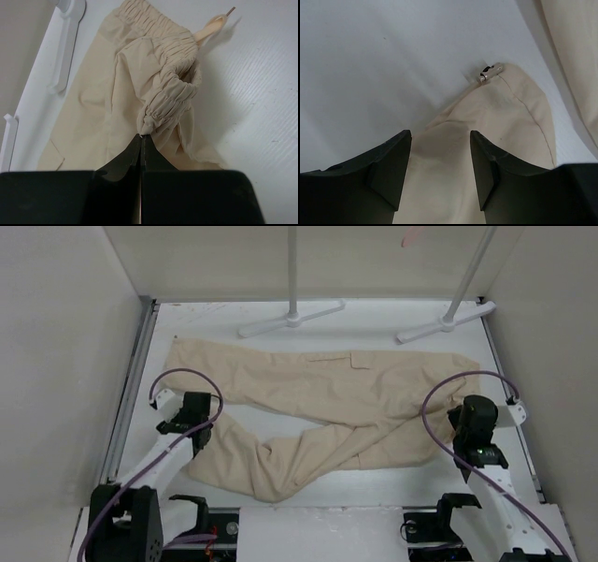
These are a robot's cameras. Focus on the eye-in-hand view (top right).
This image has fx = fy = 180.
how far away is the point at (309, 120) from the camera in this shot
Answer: 16.3 centimeters
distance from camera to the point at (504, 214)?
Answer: 7.2 centimeters
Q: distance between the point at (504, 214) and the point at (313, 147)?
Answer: 17.5 centimeters
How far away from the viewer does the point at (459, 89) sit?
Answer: 16.8 centimeters
